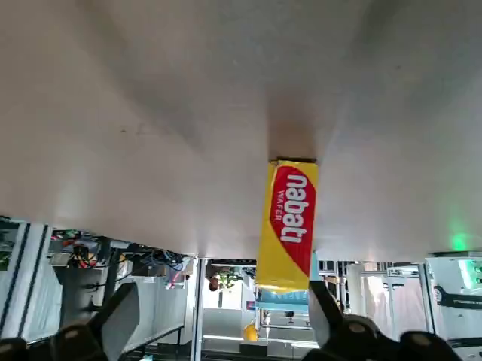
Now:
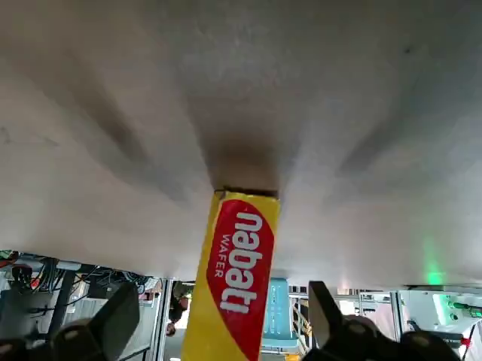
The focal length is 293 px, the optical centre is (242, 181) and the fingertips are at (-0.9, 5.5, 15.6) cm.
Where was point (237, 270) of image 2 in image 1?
[291, 214]
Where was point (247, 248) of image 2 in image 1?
[297, 199]
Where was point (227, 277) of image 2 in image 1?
[284, 219]
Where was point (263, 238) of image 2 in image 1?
[308, 192]
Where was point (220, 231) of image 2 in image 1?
[276, 188]
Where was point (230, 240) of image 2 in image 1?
[284, 194]
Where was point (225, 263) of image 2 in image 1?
[282, 210]
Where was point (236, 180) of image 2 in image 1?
[285, 151]
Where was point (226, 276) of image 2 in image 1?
[283, 219]
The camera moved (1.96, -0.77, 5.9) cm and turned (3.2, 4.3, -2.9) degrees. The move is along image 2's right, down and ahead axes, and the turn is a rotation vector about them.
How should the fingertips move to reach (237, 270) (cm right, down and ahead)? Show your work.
Same point in image 1: (291, 214)
Lens distortion: small
With the camera's turn undone = (291, 214) rotated by (-3.2, -4.3, 2.9) degrees = (267, 232)
Shift in y = 232 - 270 = -38 px
Pixels from centre = 232 - 181 = 51 px
Depth = (focal length * move down - pixels from centre * move ahead) / shift = (293 * (-0.77) - 51 * 5.9) / (-38) = (-225.61 - 300.9) / (-38) = -526.51 / (-38) = 13.9 cm
Right of the camera = (x - centre x) * depth / focal length = (237 - 242) * 13.9 / 293 = -0.2 cm
Down from the camera = (y - centre y) * depth / focal length = (270 - 181) * 13.9 / 293 = 4.2 cm
From the fingertips = (right, down, depth) - fingertips = (-0.2, 4.2, 13.9) - (-0.9, 5.5, 15.6) = (0.7, -1.3, -1.7) cm
Is that point where the fingertips would close? maybe
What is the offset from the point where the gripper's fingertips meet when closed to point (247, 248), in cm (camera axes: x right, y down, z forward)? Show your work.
Same point in image 1: (297, 199)
Lens distortion: small
With the camera's turn undone = (297, 199) rotated by (-3.2, -4.3, 2.9) degrees = (273, 217)
Shift in y = 217 - 248 = -31 px
Pixels from centre = 217 - 181 = 36 px
Depth = (focal length * move down - pixels from centre * move ahead) / shift = (293 * (-0.77) - 36 * 5.9) / (-31) = (-225.61 - 212.4) / (-31) = -438.01 / (-31) = 14.1 cm
Right of the camera = (x - centre x) * depth / focal length = (247 - 242) * 14.1 / 293 = 0.2 cm
Down from the camera = (y - centre y) * depth / focal length = (248 - 181) * 14.1 / 293 = 3.2 cm
From the fingertips = (right, down, depth) - fingertips = (0.2, 3.2, 14.1) - (-0.9, 5.5, 15.6) = (1.1, -2.3, -1.5) cm
Is that point where the fingertips would close? no
